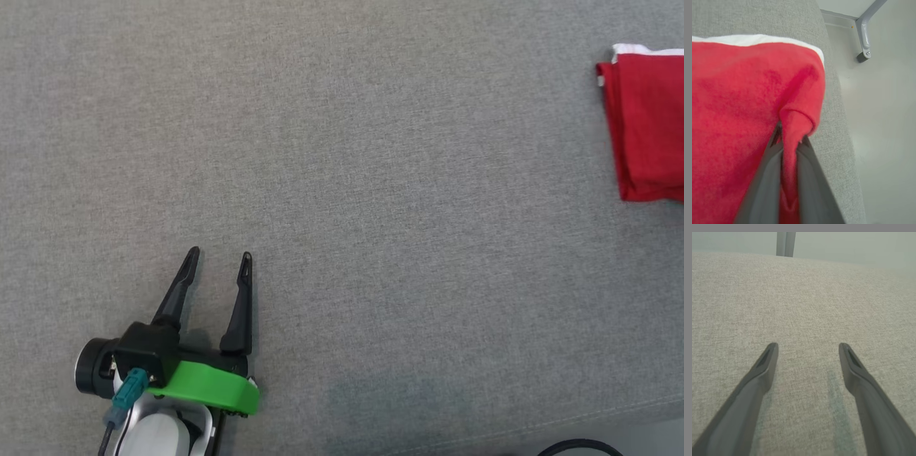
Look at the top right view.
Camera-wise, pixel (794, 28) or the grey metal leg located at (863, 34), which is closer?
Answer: pixel (794, 28)
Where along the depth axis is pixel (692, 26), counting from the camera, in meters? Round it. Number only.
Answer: 0.13
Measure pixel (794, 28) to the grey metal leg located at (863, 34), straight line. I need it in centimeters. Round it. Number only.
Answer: 67
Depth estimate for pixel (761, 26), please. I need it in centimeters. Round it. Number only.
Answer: 17
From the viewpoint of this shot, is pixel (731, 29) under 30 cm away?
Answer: yes
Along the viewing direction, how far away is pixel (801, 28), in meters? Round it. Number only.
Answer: 0.19
